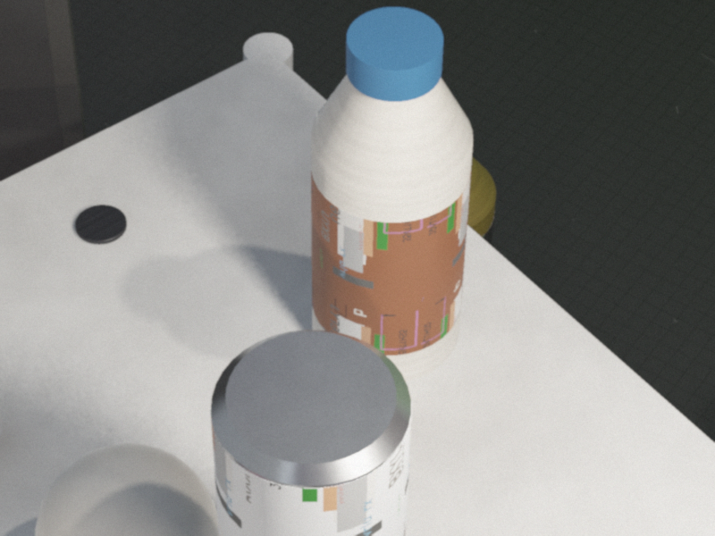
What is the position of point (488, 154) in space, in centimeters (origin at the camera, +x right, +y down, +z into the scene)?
(8.1, -7.0, 126.1)

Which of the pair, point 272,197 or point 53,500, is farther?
point 272,197

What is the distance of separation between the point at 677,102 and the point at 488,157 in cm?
13.3

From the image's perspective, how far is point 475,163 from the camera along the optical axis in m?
1.089

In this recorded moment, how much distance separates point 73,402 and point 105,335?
0.104 ft

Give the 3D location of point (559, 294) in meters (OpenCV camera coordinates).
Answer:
(0.117, 0.015, 1.182)

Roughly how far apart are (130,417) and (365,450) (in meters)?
0.194

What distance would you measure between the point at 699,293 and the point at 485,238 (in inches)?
6.15

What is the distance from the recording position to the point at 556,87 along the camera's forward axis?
1304 millimetres

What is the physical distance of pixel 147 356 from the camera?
717 mm

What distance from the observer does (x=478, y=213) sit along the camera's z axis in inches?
42.65

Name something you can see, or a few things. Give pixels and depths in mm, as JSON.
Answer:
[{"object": "bottle", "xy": [391, 195], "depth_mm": 642}]

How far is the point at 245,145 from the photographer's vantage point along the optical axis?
0.791m

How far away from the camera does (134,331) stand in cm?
72.5

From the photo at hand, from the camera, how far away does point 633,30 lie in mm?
1342

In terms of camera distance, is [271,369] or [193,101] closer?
[271,369]

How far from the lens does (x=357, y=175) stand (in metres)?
0.642

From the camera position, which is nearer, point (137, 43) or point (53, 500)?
point (53, 500)
